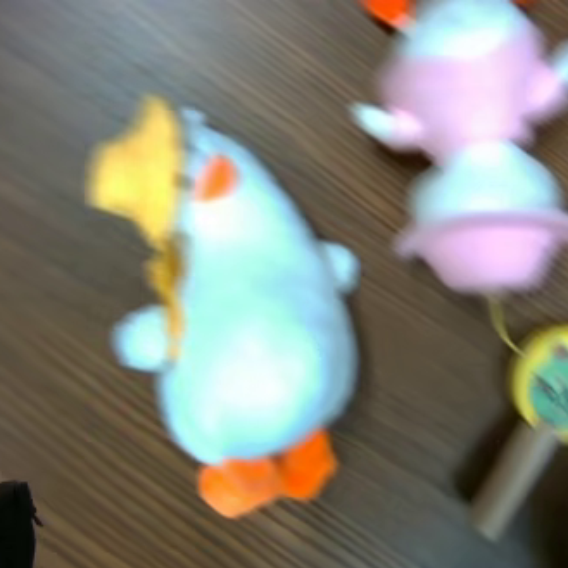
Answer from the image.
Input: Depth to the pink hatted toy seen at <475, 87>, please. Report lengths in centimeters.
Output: 18.5
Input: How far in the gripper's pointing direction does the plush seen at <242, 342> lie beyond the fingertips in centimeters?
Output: 9.1
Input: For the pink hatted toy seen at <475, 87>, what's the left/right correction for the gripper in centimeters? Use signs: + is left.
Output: -5.6
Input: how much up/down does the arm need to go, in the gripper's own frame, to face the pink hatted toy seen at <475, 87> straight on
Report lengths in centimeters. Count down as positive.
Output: -5.8
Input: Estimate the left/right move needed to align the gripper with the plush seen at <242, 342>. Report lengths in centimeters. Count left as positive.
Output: 2.1
